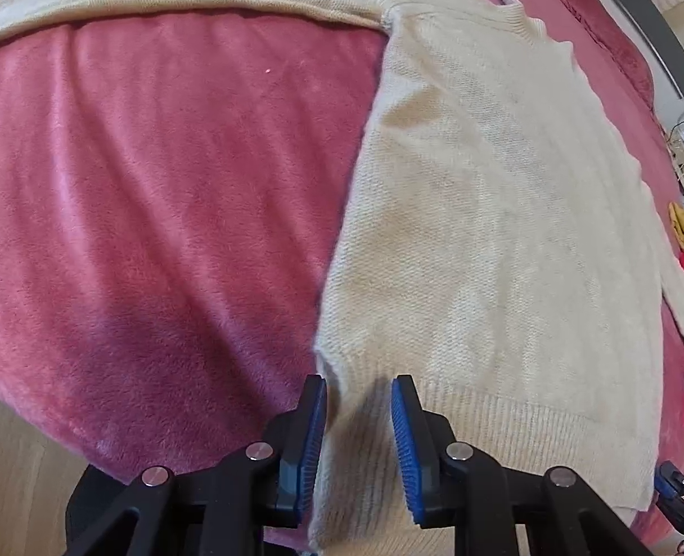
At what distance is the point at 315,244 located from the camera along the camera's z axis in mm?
144

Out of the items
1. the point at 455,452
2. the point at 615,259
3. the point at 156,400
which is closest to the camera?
the point at 455,452

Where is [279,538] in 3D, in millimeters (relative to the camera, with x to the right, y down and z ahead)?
(-27, 105, 111)

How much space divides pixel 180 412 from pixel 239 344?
3.4 centimetres

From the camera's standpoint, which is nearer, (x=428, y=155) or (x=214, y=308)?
(x=214, y=308)

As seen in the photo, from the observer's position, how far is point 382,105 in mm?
171

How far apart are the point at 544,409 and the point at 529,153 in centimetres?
17.5

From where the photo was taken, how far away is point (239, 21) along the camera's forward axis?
0.156 m

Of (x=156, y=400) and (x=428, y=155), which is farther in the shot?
(x=428, y=155)

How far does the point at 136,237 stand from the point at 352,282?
0.088 m

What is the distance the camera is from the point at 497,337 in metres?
0.161

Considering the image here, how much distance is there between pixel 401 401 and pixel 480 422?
75 mm

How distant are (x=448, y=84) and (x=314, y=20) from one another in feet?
0.318

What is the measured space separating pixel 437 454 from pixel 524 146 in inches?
8.80

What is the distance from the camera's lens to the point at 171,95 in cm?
13.3

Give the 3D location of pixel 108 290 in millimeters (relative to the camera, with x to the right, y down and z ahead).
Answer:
(-86, 4, 107)

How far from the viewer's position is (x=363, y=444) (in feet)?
0.401

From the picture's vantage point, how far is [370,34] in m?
0.195

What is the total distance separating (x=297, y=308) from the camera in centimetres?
13.4

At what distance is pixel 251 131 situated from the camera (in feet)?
0.472

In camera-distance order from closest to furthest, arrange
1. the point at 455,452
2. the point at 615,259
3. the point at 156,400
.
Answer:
the point at 455,452 → the point at 156,400 → the point at 615,259

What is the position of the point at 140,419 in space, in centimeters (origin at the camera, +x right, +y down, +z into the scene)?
(-7.3, 5.0, 10.2)
